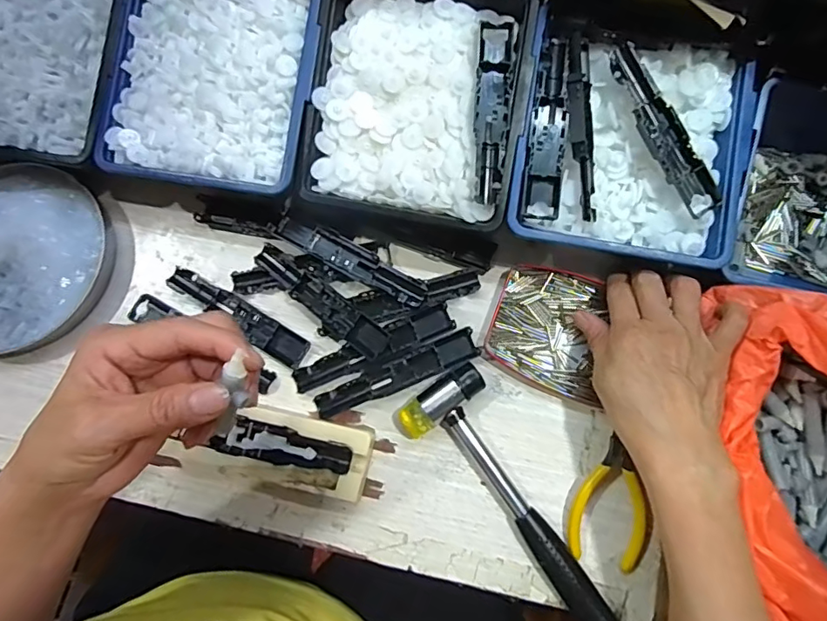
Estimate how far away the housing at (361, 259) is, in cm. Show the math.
Opposite edges: (281, 220), (424, 303)
True size ≈ 12.1 cm
Size in the image = √((424 - 281)² + (303 - 220)²) = 165 px
Focal length ≈ 520 px
Distance = focal length · true size / size in the image = 520 · 12.1 / 165 = 38.1 cm
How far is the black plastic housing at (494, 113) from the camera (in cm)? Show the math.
Opposite edges: (498, 22), (486, 205)
True size ≈ 11.9 cm
Size in the image = √((498 - 486)² + (205 - 22)²) = 183 px
Distance = focal length · true size / size in the image = 520 · 11.9 / 183 = 33.8 cm
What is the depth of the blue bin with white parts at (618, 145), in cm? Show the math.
Opposite edges: (524, 126), (747, 166)
True size ≈ 15.6 cm
Size in the image = √((747 - 524)² + (166 - 126)²) = 227 px
Distance = focal length · true size / size in the image = 520 · 15.6 / 227 = 35.7 cm
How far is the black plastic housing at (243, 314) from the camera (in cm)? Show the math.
Opposite edges: (174, 271), (303, 359)
True size ≈ 11.6 cm
Size in the image = √((303 - 174)² + (359 - 271)²) = 156 px
Distance = focal length · true size / size in the image = 520 · 11.6 / 156 = 38.7 cm
